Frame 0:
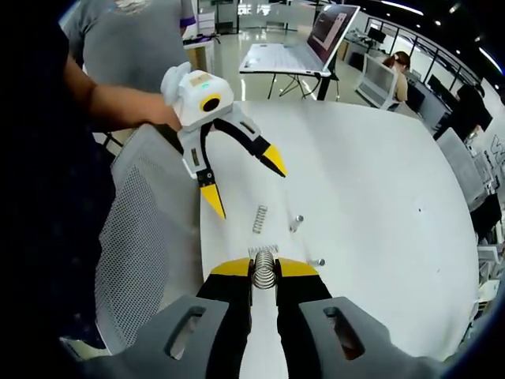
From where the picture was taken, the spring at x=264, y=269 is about 0.107 m away.
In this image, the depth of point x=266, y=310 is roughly 0.226 m.
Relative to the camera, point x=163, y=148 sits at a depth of 0.262 m.
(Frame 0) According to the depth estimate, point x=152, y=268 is 0.200 m from the camera.
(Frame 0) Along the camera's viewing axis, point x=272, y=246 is 0.286 m out.
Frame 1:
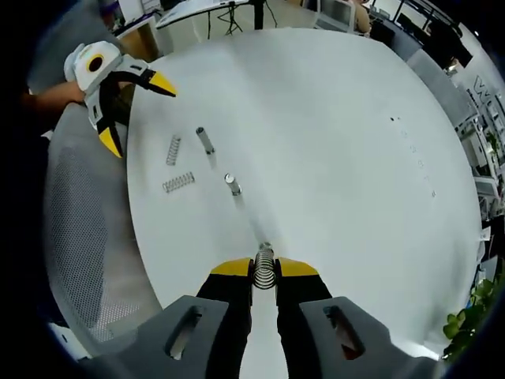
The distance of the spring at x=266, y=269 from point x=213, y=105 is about 0.282 m.
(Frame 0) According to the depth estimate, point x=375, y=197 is 0.345 m from the camera.
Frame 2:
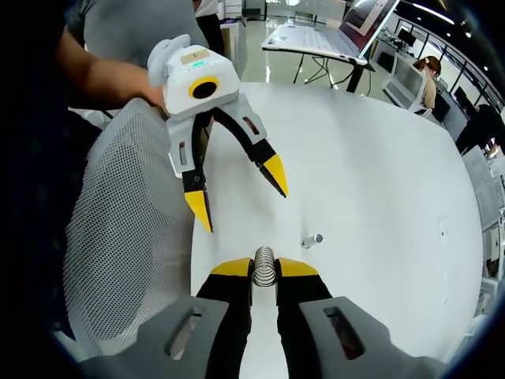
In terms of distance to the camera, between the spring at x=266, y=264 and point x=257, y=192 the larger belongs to point x=257, y=192.
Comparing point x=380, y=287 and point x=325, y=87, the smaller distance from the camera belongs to point x=380, y=287.
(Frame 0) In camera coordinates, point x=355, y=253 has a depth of 0.277 m.
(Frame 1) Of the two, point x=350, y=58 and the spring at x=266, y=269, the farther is point x=350, y=58.
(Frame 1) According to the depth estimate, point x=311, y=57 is 0.338 m from the camera.
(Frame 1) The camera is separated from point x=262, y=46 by 0.347 m.
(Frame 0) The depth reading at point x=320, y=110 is 0.514 m.
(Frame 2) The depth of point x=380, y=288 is 0.191 m.
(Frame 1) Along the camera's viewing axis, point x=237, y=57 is 0.328 m out.
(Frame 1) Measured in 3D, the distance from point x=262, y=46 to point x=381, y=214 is 0.493 m.
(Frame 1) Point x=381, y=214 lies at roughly 0.224 m from the camera.
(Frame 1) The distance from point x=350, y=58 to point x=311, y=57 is 0.164 m.
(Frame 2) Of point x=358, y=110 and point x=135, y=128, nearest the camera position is point x=135, y=128.
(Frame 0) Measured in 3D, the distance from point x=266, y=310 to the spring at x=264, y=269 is 0.193 m.
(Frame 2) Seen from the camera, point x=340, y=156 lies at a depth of 0.309 m.
